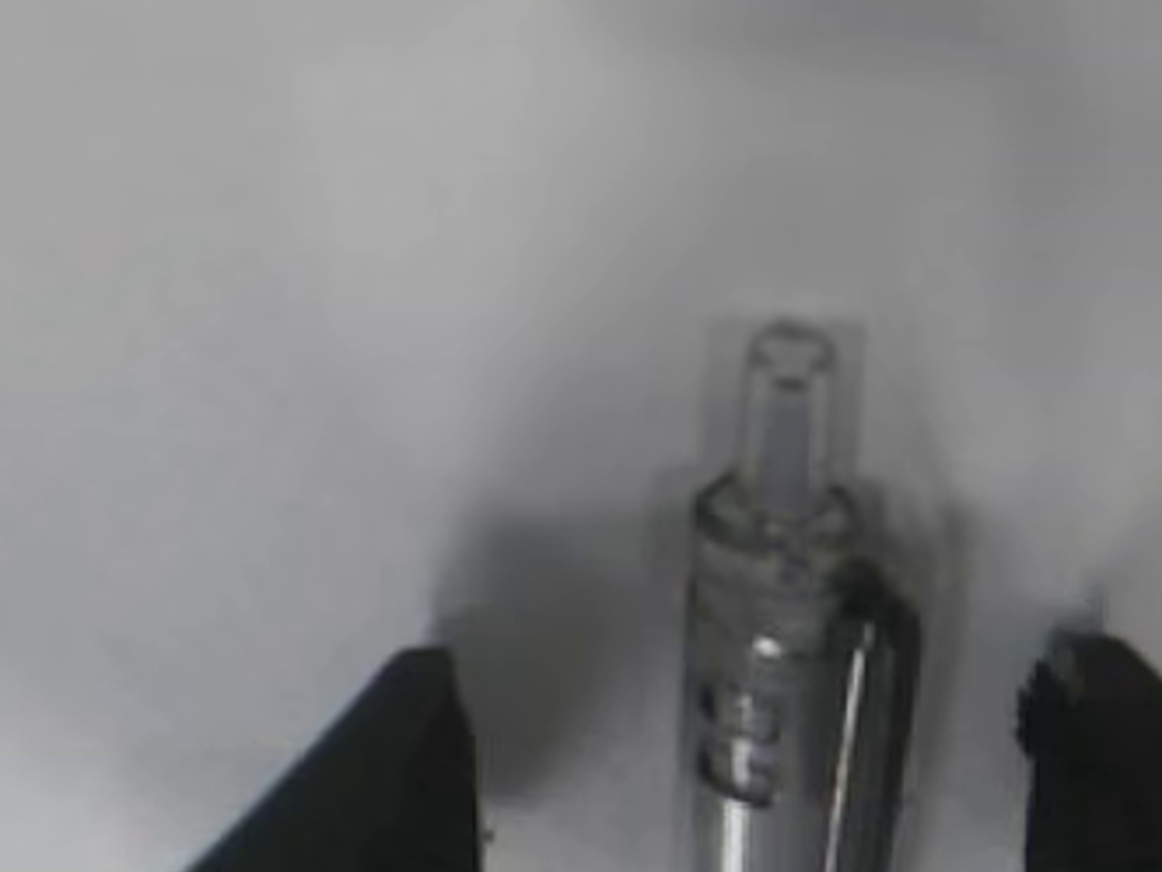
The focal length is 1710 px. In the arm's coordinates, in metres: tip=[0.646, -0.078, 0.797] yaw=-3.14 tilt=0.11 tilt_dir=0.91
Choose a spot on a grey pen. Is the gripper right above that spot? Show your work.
Grey pen: pixel (771, 768)
Where the gripper would land: (742, 692)
Gap right in the image ≈ 0.002 m
Gap up in the image ≈ 0.001 m
Image right, in the arm's axes = (cos(yaw), sin(yaw)) = (cos(-3.14), sin(-3.14)) = (-1.000, -0.002)
Image up, in the arm's axes = (-sin(yaw), cos(yaw)) = (0.002, -1.000)
Move = gap right * image right + gap up * image up = 0.002 * (-1.000, -0.002) + 0.001 * (0.002, -1.000) = (-0.002, -0.001) m
Goal = tip + move = (0.646, -0.078) + (-0.002, -0.001) = (0.644, -0.079) m
Distance to move = sqrt((-0.002)^2 + (-0.001)^2) = 0.002 m
Lined up (within 0.02 m)? 0.002 < 0.02, so yes
